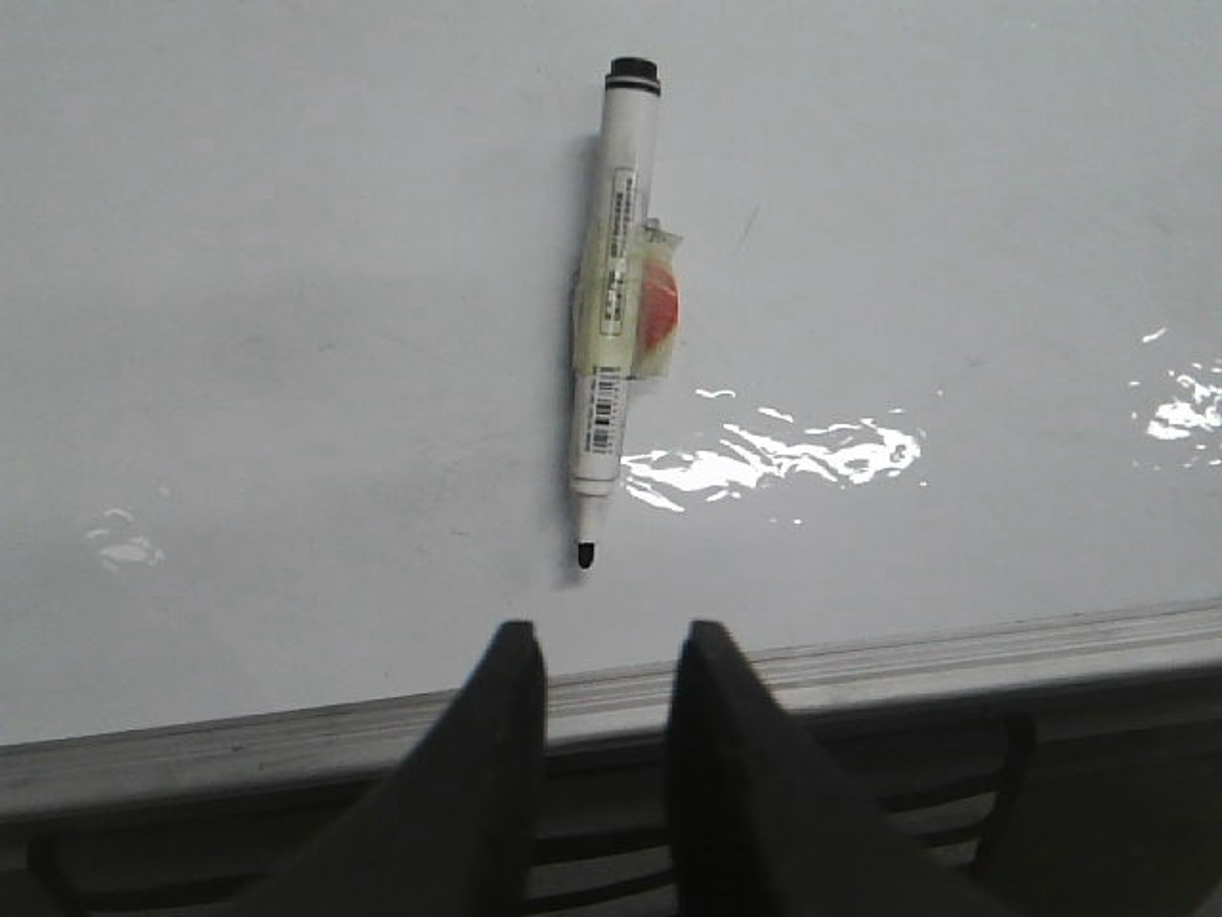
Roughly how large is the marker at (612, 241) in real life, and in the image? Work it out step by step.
Physical size: about 13.6 cm
Edges: (581, 566), (631, 58)
Size in the image = sqrt((631 - 581)^2 + (566 - 58)^2) = 510 px
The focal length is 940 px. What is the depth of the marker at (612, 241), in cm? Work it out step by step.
Distance = focal length * physical size / size in the image = 940 * 13.6 / 510 = 25.1 cm
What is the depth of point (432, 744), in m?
0.085
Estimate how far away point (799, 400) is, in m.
0.283
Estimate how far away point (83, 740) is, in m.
0.265
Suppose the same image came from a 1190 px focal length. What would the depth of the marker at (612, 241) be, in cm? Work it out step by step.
Distance = focal length * physical size / size in the image = 1190 * 13.6 / 510 = 31.7 cm
